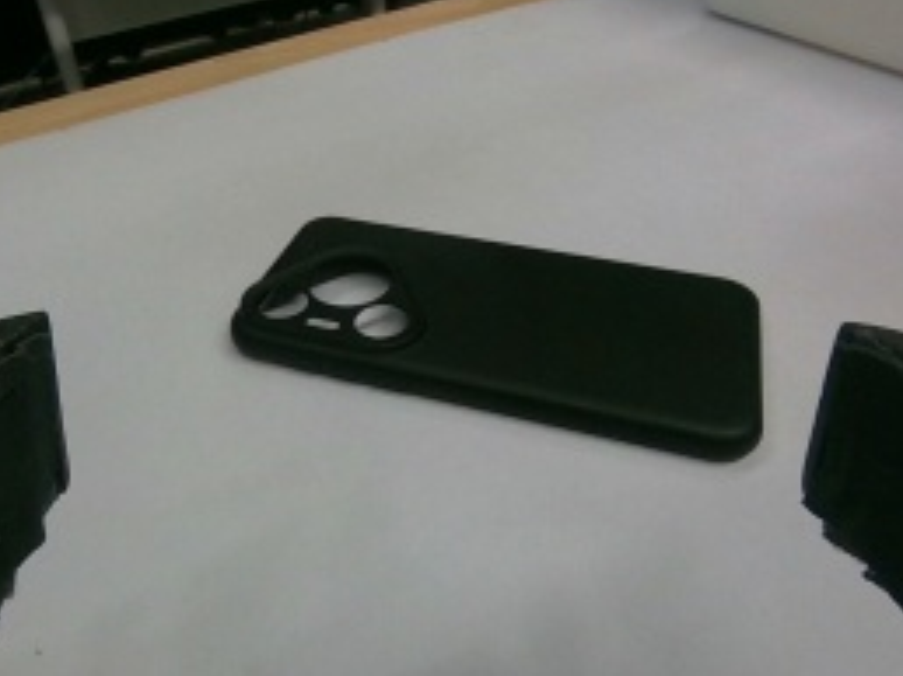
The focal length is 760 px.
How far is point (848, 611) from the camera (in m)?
0.174
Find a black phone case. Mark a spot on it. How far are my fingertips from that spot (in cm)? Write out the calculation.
Where the fingertips would meet: pixel (429, 370), depth ≈ 11.4 cm
Black phone case: pixel (582, 345), depth ≈ 23.5 cm
Forward = object depth - fingertip depth = 23.5 - 11.4 = 12.1 cm
Right of the fingertips ≈ 5.8 cm
Down from the fingertips ≈ 0.0 cm
Distance = √(forward² + right² + down²) = √(12.1² + 5.8² + 0.0²) = 13.4 cm
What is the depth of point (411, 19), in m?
0.555
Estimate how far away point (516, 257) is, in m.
0.271
